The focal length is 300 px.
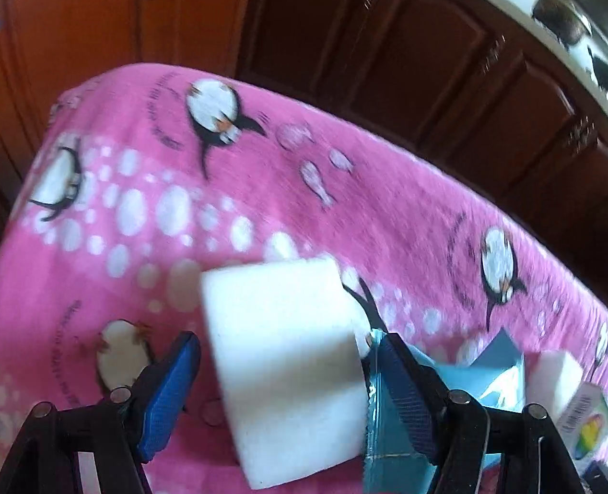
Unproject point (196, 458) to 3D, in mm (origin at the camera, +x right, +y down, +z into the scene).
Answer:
(-47, 93, 100)

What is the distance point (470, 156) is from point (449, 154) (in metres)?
0.085

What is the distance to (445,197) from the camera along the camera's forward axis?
0.507 feet

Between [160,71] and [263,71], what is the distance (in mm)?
972

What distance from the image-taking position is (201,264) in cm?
13.7

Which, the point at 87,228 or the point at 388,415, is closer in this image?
the point at 388,415

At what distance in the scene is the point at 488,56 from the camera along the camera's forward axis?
62.8cm

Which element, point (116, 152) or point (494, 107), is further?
point (494, 107)

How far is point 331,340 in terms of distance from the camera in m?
0.112

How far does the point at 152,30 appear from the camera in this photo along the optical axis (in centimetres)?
47.6

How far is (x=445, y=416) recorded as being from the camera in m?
0.065

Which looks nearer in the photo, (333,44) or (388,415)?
(388,415)

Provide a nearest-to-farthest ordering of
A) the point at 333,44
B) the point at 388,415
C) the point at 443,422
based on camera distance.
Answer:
the point at 443,422 → the point at 388,415 → the point at 333,44

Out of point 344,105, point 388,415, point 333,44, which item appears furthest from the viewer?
point 344,105

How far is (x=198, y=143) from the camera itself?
144 mm

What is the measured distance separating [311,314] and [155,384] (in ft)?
0.209

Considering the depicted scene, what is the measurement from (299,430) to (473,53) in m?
1.007

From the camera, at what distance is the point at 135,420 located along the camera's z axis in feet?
0.192

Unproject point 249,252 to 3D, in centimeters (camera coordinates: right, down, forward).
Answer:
(-2.7, 0.3, 14.4)

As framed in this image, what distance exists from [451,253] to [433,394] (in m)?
0.103

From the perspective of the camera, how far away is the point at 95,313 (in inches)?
4.48

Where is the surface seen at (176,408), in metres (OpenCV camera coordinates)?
(-0.042, 0.053, 0.081)

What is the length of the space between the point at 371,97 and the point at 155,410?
3.466 feet
